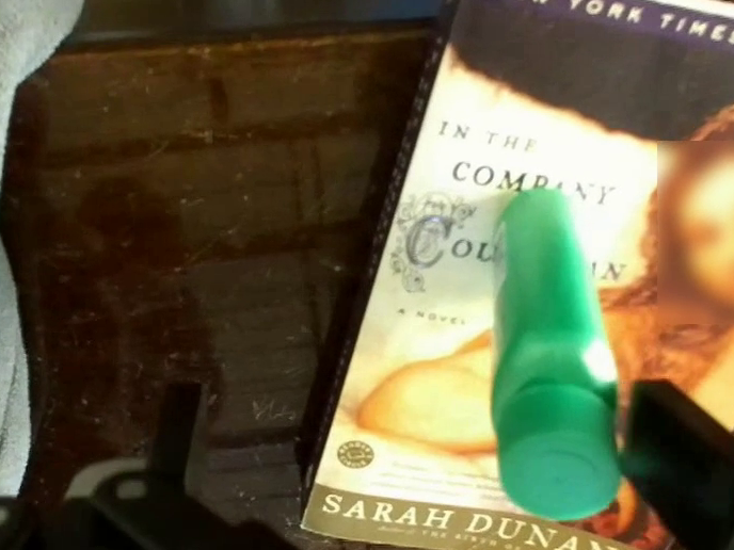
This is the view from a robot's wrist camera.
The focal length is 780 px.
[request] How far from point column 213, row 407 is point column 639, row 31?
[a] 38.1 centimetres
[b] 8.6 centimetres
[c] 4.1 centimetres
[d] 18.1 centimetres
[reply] d
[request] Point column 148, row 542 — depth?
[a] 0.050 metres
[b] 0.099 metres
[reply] b
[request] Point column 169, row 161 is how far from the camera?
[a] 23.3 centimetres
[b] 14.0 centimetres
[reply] a
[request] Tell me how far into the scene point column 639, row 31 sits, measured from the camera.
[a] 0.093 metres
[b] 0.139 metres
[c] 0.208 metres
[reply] c
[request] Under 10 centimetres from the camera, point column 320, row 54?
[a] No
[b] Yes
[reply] a
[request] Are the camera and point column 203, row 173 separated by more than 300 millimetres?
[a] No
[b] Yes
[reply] a
